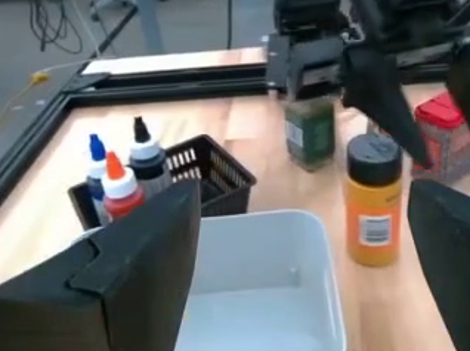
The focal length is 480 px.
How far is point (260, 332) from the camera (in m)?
0.369
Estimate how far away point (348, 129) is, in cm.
61.0
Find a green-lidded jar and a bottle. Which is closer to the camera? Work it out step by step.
Green-lidded jar: at (311, 114), depth: about 50.5 cm
Bottle: at (373, 152), depth: about 37.0 cm
Depths: 37.0 < 50.5
Answer: bottle
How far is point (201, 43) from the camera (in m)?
3.147
